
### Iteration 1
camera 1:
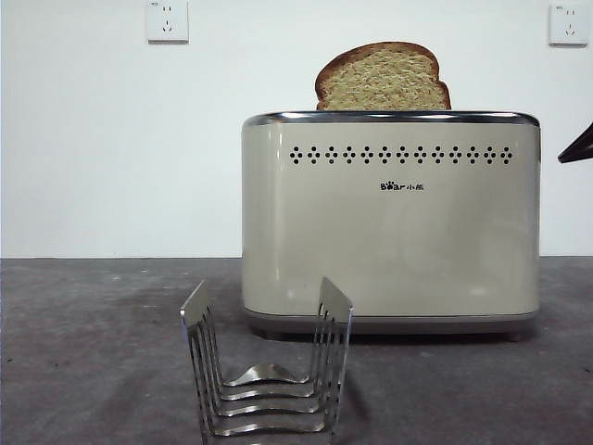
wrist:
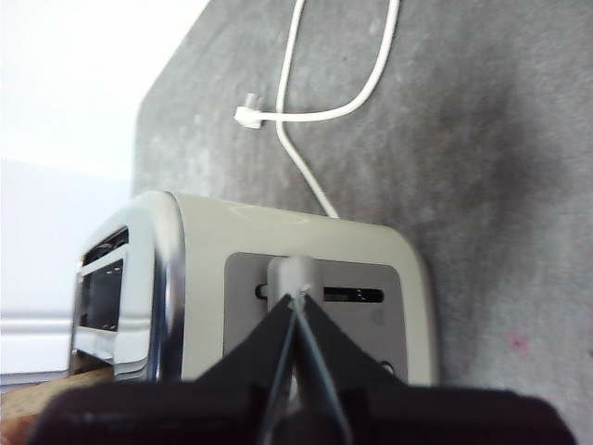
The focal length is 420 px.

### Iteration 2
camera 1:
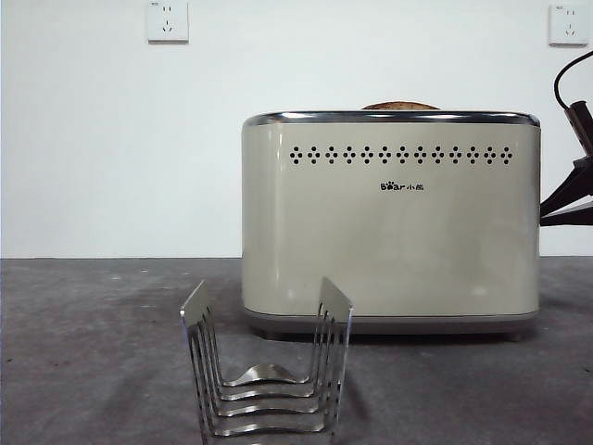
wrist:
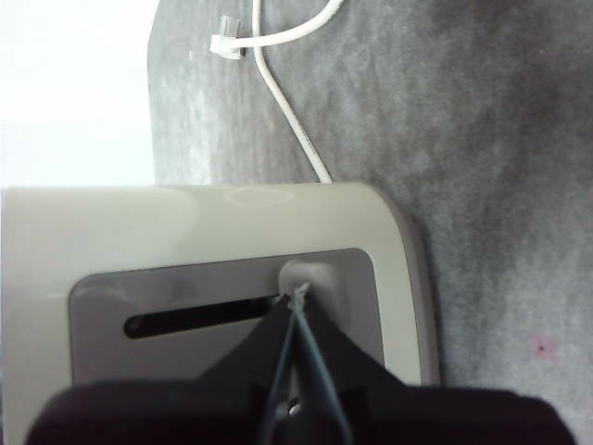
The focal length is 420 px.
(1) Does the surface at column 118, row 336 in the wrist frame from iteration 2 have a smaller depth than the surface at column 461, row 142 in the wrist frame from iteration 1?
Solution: Yep.
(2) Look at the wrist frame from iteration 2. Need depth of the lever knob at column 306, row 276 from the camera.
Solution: 15.5 centimetres.
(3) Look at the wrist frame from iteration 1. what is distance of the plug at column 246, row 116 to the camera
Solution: 49.2 centimetres.
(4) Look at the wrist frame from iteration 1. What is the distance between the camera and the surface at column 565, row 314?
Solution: 21.0 centimetres.
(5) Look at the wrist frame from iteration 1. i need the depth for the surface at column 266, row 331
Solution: 10.1 centimetres.
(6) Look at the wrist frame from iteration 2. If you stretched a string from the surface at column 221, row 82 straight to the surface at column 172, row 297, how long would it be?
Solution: 39.3 centimetres.
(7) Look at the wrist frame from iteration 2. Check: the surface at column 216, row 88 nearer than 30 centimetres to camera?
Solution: Nope.
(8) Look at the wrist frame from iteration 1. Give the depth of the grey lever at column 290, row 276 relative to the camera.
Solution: 17.4 centimetres.
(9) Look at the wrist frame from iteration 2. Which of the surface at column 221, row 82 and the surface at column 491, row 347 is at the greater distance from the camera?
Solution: The surface at column 221, row 82.
